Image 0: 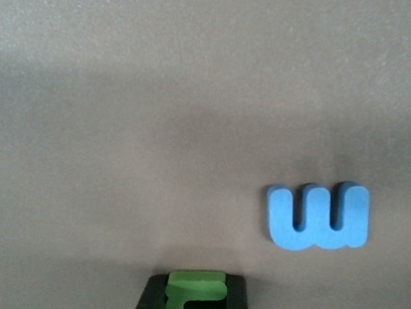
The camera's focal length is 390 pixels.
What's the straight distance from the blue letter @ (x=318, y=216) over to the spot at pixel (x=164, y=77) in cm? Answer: I'd say 7.5 cm.
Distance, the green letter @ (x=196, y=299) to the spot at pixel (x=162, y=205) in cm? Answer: I'd say 3.8 cm.
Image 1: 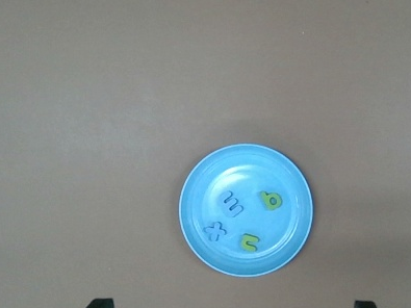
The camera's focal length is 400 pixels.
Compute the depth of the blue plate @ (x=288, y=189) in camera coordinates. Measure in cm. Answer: 60.6 cm from the camera.
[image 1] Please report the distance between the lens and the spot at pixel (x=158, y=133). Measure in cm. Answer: Depth: 64.3 cm.
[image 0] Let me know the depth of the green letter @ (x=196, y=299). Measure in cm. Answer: Close to 14.8 cm.
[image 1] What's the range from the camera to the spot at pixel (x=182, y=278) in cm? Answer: Approximately 63.4 cm.
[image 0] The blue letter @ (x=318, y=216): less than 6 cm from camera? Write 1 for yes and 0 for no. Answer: 0
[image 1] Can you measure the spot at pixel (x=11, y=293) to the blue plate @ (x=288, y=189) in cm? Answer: Straight line: 46.7 cm.
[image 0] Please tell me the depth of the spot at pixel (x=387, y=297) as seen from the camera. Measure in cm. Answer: 15.2 cm from the camera.
